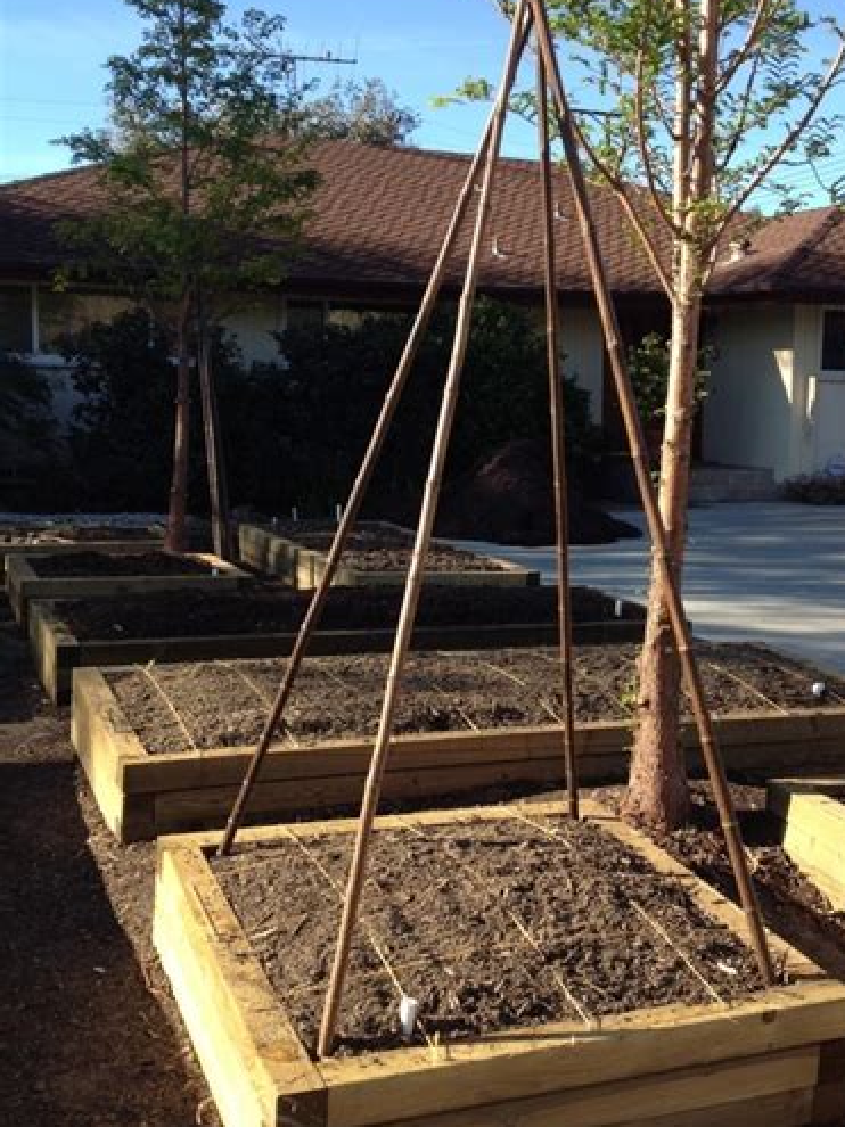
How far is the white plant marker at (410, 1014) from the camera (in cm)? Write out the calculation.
Edges: (407, 994), (407, 1040)
Real size parallel to the image plane ≈ 9.3 cm
Apparent size = 1040 − 994 = 46 px
Focal length ≈ 1330 px
Depth = focal length × real size ÷ apparent size = 1330 × 9.3 ÷ 46 = 268.9 cm
